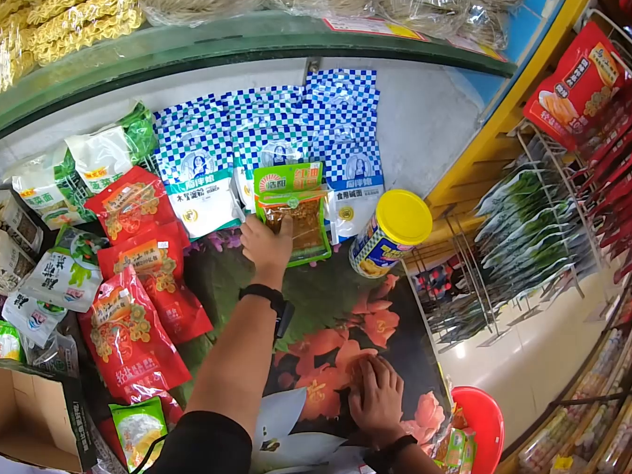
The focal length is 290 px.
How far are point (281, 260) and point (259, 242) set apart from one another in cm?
5.7

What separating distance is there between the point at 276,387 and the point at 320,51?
524 millimetres

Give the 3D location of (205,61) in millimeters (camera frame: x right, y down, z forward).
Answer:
(-76, -122, 164)

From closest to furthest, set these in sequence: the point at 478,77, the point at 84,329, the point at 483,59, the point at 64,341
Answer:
the point at 483,59 < the point at 478,77 < the point at 64,341 < the point at 84,329

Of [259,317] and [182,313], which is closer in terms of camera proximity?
[259,317]

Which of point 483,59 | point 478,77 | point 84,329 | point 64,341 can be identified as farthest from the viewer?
point 84,329

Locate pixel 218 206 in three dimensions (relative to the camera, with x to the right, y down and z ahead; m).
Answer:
(-0.197, -0.062, 0.563)

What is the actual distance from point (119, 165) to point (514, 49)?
2.226 ft

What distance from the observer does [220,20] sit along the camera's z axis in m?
0.16

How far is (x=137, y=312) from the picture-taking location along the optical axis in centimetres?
44.5

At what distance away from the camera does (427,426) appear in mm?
488

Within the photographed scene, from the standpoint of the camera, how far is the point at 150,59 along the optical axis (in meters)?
0.17

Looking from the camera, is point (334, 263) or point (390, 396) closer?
point (390, 396)

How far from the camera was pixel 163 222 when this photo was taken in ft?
1.74

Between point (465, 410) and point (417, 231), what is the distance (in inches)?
33.54

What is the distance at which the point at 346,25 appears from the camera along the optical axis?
182 millimetres

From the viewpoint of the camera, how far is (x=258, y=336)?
0.39m

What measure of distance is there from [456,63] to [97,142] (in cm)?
59.6

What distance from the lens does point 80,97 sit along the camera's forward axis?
137 millimetres

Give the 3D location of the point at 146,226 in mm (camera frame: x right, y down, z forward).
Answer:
(-344, -19, 517)

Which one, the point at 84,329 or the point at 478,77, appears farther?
the point at 84,329

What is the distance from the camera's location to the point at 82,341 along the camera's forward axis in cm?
41.6

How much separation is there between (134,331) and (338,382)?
1.286 ft
